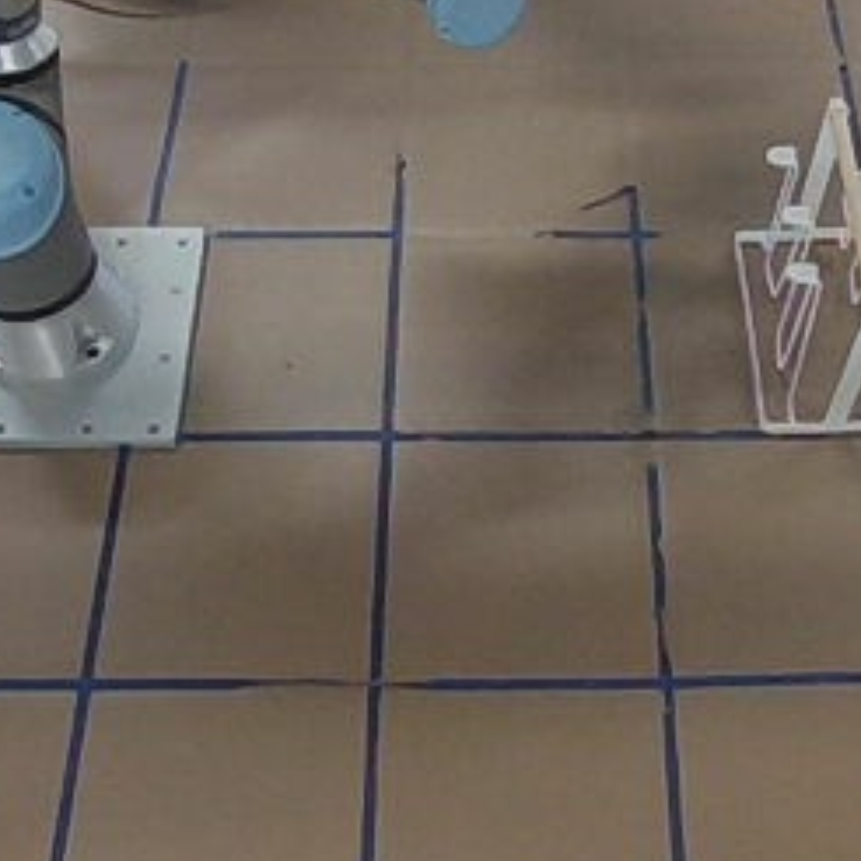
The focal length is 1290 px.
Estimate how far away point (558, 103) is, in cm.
139.1
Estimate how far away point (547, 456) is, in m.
1.170
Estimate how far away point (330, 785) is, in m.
1.018
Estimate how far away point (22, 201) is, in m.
1.026
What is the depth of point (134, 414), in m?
1.180
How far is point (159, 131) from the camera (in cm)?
137.1
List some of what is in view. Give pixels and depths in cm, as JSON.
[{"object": "white wire cup rack", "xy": [817, 369], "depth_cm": 119.7}]
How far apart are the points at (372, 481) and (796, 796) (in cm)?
45.0
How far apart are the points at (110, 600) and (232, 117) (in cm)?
56.9
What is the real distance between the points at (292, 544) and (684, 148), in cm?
59.5
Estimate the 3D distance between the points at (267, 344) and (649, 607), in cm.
44.5
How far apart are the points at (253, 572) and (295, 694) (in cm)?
12.1
